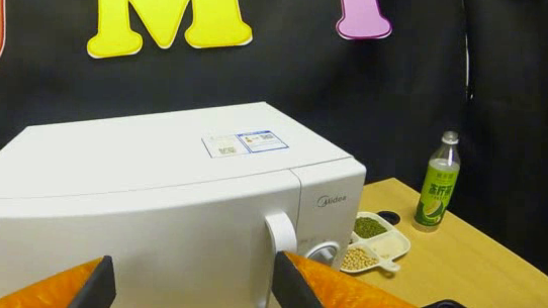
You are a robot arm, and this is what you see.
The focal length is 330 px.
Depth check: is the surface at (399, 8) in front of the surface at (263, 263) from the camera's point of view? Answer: No.
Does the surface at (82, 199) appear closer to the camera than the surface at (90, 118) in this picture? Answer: Yes.
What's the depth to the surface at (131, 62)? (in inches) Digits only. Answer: 22.5
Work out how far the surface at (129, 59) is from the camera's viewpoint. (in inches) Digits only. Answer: 22.3
